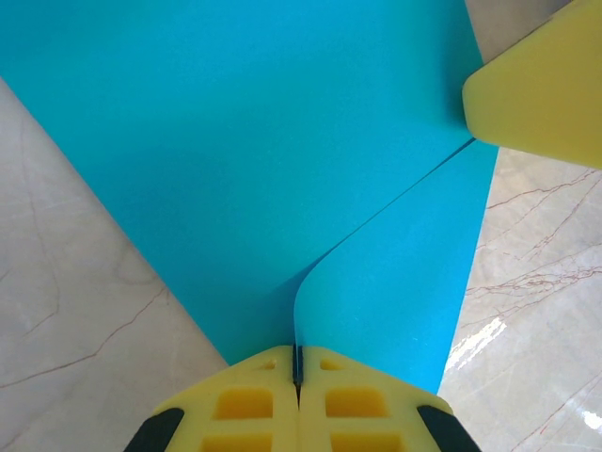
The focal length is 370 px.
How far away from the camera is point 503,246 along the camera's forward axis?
11.0cm

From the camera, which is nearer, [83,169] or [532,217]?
[83,169]

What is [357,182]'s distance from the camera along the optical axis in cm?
9.1

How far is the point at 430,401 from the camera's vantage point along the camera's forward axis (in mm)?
63

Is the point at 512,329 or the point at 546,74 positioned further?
the point at 512,329

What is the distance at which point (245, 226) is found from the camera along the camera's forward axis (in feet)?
0.276

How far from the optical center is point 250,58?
0.079m

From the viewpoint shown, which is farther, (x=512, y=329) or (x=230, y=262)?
(x=512, y=329)

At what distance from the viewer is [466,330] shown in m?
0.111

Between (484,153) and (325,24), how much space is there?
0.055 metres

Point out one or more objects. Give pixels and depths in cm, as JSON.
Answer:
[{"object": "sheet", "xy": [282, 141], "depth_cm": 8.4}]

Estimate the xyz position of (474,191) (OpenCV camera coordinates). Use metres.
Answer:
(0.050, -0.010, 0.102)

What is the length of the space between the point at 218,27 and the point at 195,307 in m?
0.060

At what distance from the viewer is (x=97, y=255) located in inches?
2.99

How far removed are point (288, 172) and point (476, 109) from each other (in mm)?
47

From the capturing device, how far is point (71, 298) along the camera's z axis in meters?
0.076

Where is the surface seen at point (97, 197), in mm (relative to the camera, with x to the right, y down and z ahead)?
(-40, -6, 74)

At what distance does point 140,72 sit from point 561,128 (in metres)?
0.082
